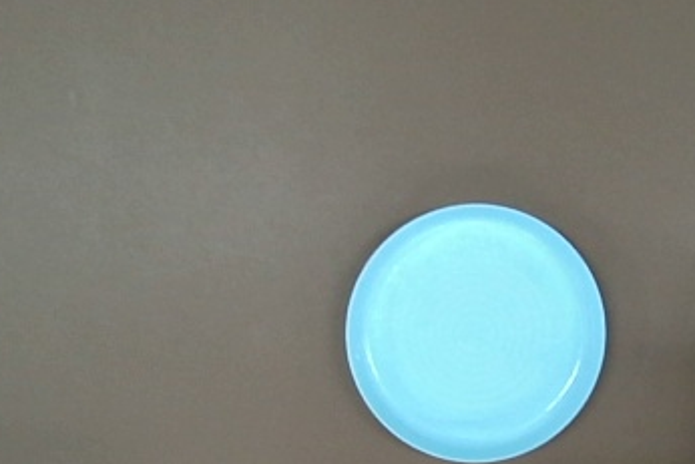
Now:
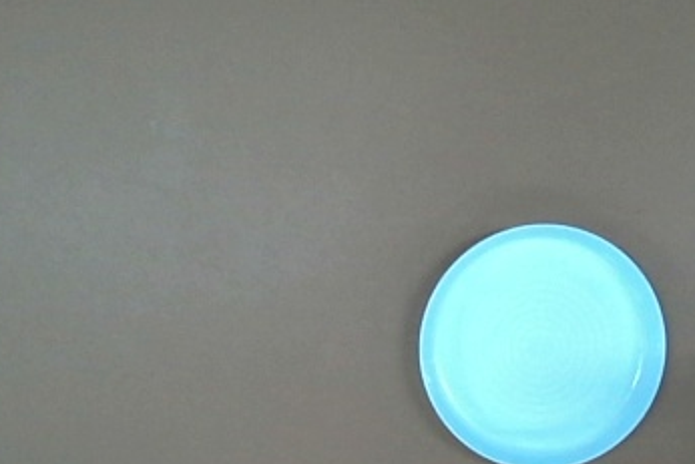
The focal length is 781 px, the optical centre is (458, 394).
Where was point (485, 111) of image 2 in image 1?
[418, 83]
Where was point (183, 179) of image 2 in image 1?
[104, 154]
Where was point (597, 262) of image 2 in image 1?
[535, 244]
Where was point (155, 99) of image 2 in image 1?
[74, 69]
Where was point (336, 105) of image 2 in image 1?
[262, 76]
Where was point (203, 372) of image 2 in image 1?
[128, 354]
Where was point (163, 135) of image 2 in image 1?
[83, 107]
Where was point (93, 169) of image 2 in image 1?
[11, 142]
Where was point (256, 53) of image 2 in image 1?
[177, 20]
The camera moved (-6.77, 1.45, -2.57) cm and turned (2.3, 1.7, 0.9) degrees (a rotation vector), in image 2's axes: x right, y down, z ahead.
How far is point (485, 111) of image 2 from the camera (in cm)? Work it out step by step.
Match in image 1: (418, 83)
Lens distortion: small
With the camera's turn undone = (418, 83) rotated by (-2.3, -1.7, -0.9) degrees = (391, 119)
Parallax in x = 391 − 485 = -94 px
Pixels from centre = 391 − 458 = -67 px
Depth = (focal length × move right − pixels from centre × move ahead) / parallax = (781 × (-6.77) − (-67) × (-2.57)) / (-94) = (-5287.37 − 172.19) / (-94) = -5459.56 / (-94) = 58.1 cm
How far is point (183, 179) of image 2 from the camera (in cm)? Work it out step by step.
Match in image 1: (104, 154)
Lens distortion: small
With the camera's turn undone = (104, 154) rotated by (-2.3, -1.7, -0.9) degrees = (76, 191)
Parallax in x = 76 − 183 = -107 px
Pixels from centre = 76 − 458 = -382 px
Depth = (focal length × move right − pixels from centre × move ahead) / parallax = (781 × (-6.77) − (-382) × (-2.57)) / (-107) = (-5287.37 − 981.74) / (-107) = -6269.11 / (-107) = 58.6 cm
